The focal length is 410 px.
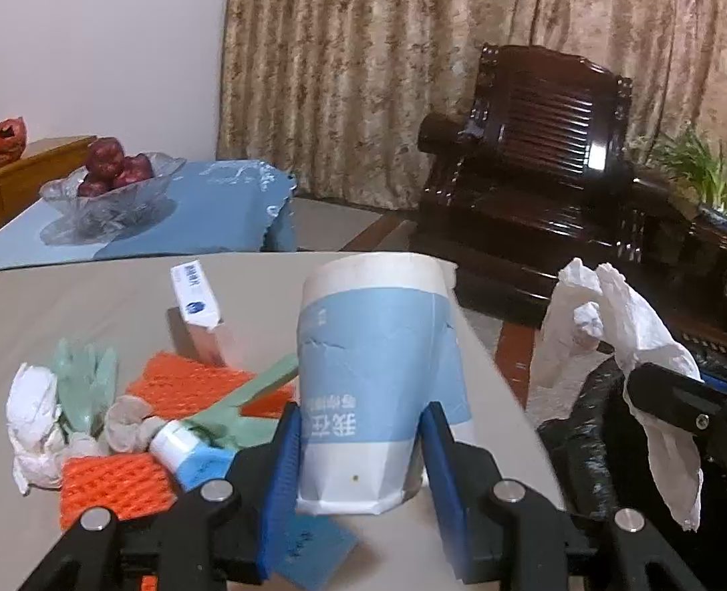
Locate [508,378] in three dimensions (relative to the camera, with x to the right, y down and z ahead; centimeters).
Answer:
(41.3, 23.2, 110.6)

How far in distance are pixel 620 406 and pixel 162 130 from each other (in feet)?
7.638

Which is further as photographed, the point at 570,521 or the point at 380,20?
the point at 380,20

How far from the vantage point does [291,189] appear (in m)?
1.021

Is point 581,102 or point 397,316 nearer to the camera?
point 397,316

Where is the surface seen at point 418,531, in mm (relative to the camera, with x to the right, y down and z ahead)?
(34, 146, 223)

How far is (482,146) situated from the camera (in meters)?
1.661

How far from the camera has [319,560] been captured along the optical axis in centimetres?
20.1

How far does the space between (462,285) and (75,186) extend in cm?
118.9

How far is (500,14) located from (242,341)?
196.0 centimetres

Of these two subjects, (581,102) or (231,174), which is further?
(581,102)

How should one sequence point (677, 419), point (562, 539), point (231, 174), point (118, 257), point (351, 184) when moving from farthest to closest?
point (351, 184) > point (231, 174) > point (118, 257) > point (677, 419) > point (562, 539)

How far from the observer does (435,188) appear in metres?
1.332

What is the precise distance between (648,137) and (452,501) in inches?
81.02

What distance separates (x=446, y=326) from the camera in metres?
0.129

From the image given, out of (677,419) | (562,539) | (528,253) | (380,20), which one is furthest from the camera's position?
(380,20)

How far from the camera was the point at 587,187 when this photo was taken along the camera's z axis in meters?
1.537

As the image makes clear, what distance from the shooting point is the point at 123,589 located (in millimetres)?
53

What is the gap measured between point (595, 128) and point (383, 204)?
122.3 cm

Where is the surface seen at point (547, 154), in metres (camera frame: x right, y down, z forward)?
(0.800, -0.622, 1.597)

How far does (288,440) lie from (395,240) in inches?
71.46

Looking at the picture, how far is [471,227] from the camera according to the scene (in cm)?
129.1

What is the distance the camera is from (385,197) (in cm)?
226.3
